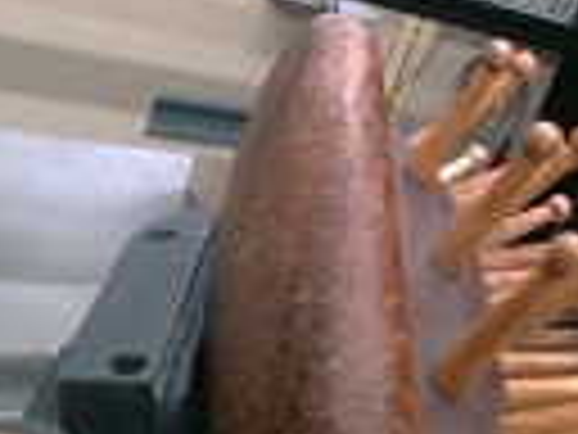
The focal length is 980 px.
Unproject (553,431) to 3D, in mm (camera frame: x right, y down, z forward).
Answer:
(25, 21, 92)

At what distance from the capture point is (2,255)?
1.650 m

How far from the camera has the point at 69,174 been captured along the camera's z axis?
78.84 inches

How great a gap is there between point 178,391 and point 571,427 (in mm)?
37

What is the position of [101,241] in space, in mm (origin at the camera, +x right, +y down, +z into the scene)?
(-338, 46, 1796)

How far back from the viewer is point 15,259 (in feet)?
5.426

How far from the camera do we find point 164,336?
86mm

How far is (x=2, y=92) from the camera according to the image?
52.15 inches

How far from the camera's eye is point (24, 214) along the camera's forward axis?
1798mm

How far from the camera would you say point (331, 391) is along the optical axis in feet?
0.243

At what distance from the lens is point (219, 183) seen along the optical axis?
1993 millimetres

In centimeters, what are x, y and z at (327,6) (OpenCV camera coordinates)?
(5.7, -30.3, 142.0)

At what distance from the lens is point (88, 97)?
1.372m
